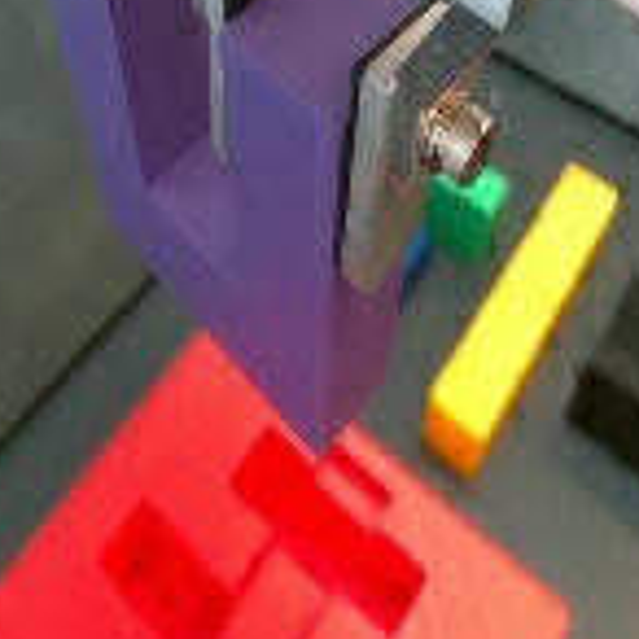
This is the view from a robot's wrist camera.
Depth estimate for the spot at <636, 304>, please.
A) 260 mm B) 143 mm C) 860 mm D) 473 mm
D) 473 mm
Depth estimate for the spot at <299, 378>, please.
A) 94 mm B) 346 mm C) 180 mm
C) 180 mm
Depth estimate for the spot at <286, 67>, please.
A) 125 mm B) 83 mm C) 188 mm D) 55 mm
A) 125 mm
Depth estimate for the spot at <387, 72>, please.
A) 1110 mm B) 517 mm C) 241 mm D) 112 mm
D) 112 mm
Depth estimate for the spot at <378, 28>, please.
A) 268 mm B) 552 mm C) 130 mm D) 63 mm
C) 130 mm
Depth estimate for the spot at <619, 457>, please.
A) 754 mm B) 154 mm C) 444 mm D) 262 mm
C) 444 mm
